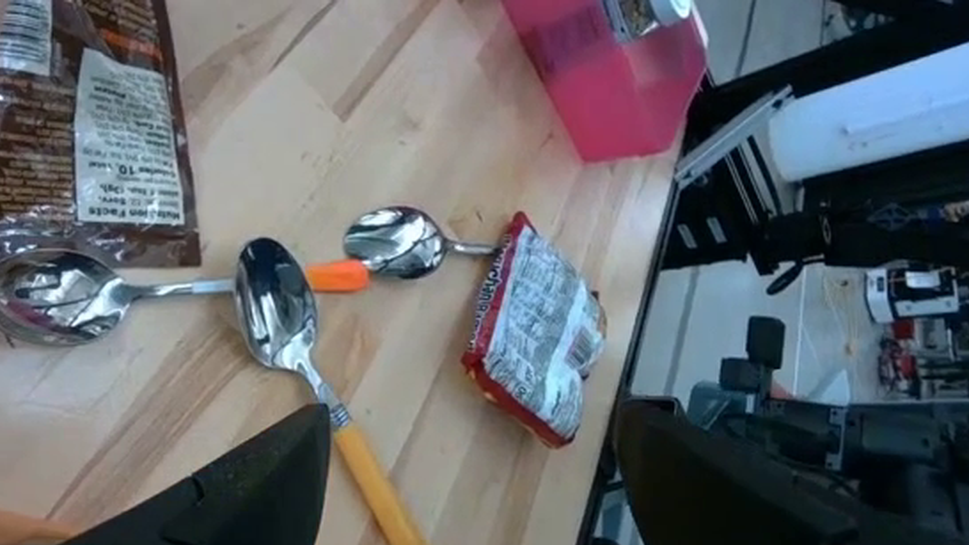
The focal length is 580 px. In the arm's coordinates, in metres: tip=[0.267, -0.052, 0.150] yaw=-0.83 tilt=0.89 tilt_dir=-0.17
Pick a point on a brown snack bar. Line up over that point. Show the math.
Brown snack bar: at (77, 178)
Going straight down, the gripper lands at: (156, 417)
Gap right in the picture ≈ -0.037 m
Gap up in the picture ≈ 0.087 m
Picture right, in the arm's axes = (cos(yaw), sin(yaw)) = (cos(-0.83), sin(-0.83)) = (0.675, -0.738)
Picture up, in the arm's axes = (-sin(yaw), cos(yaw)) = (0.738, 0.675)
Move = gap right · picture right + gap up · picture up = -0.037 · (0.675, -0.738) + 0.087 · (0.738, 0.675) = (0.039, 0.086) m
New position = tip + move = (0.267, -0.052) + (0.039, 0.086) = (0.306, 0.034) m
Length of the move = √(0.039² + 0.086²) = 0.094 m
Already lined up (within 0.02 m)? 0.094 ≥ 0.02, so no
